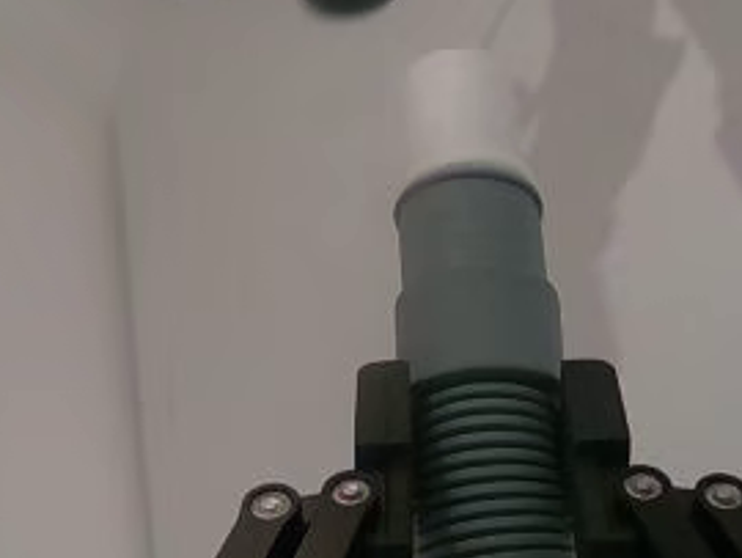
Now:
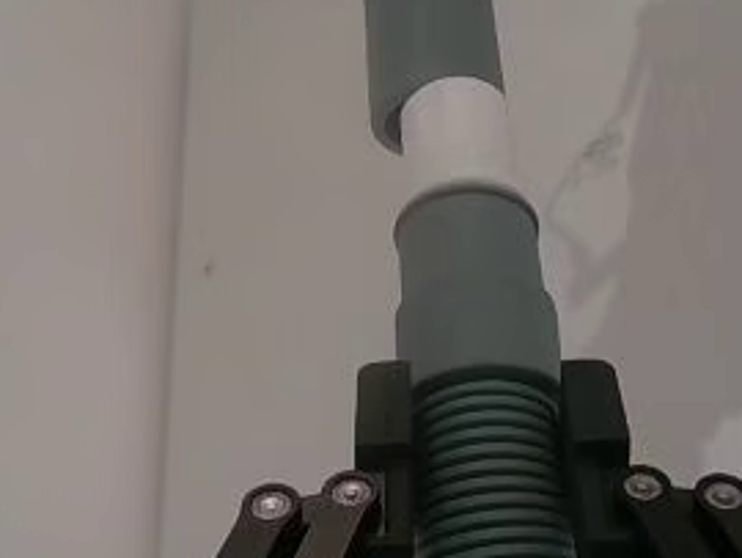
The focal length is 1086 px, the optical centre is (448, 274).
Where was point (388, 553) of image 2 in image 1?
on the gripper
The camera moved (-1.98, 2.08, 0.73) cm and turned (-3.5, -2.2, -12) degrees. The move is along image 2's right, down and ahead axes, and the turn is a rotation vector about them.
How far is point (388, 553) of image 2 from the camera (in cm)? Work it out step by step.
In image 1: it moves with the camera, so can't triangulate
Depth: about 15.7 cm
